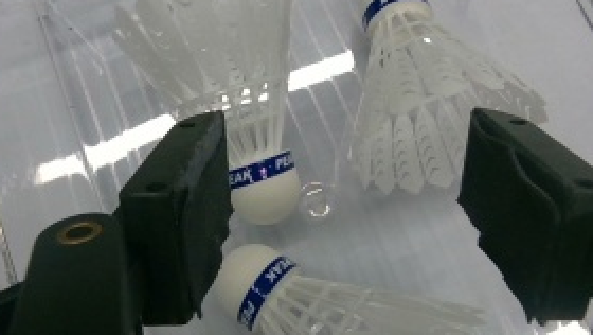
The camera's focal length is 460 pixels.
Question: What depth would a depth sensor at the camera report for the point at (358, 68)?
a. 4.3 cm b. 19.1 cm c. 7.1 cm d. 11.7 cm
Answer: b.

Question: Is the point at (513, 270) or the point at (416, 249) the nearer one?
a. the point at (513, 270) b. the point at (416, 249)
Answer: a.

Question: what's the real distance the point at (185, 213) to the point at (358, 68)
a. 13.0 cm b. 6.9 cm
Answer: a.

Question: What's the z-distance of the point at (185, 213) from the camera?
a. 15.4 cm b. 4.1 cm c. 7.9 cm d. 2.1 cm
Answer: c.

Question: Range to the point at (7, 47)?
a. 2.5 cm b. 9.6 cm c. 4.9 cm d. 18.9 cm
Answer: d.

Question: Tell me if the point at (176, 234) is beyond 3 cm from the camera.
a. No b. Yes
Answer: b.

